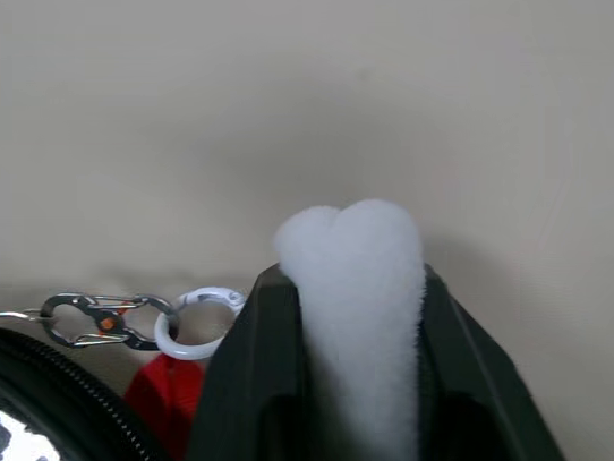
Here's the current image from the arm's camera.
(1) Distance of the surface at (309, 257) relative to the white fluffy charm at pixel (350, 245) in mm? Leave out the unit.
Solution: 7
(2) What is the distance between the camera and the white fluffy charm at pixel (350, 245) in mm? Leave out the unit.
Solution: 71
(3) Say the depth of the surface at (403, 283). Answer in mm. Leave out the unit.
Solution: 69
